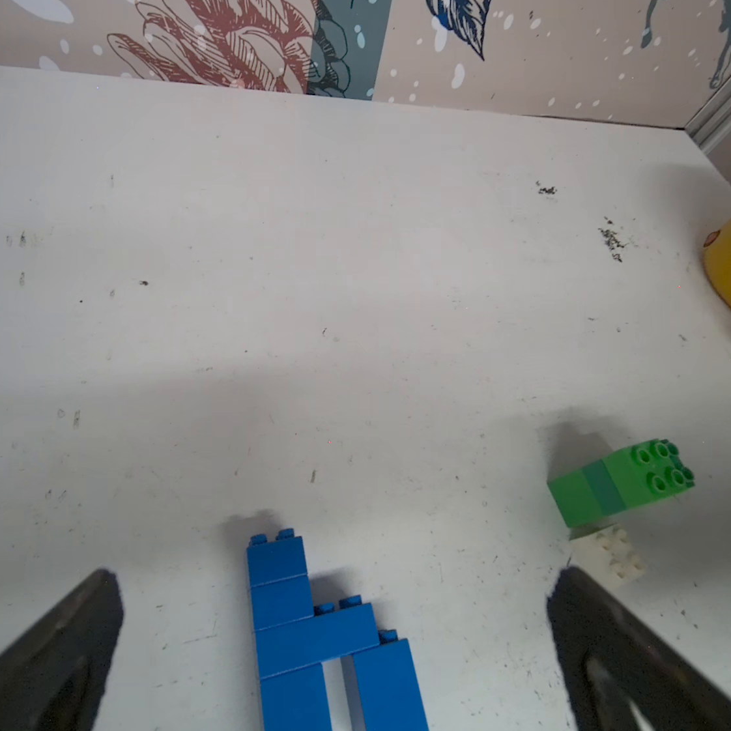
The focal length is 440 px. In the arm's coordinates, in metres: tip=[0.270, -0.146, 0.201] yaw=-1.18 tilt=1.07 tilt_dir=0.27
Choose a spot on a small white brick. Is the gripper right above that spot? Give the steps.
Small white brick: pixel (608, 552)
Going straight down, the gripper lands at: (264, 624)
Error right in the picture ≈ 0.229 m
Error up in the picture ≈ 0.041 m
Picture right, in the arm's axes = (cos(yaw), sin(yaw)) = (cos(-1.18), sin(-1.18)) = (0.381, -0.925)
Picture up, in the arm's axes = (-sin(yaw), cos(yaw)) = (0.925, 0.381)
Move = error right · picture right + error up · picture up = 0.229 · (0.381, -0.925) + 0.041 · (0.925, 0.381) = (0.125, -0.196) m
Target = tip + move = (0.270, -0.146) + (0.125, -0.196) = (0.395, -0.342) m
Distance to move = √(0.125² + (-0.196)²) = 0.232 m
Lined up (within 0.02 m)? 0.232 ≥ 0.02, so no
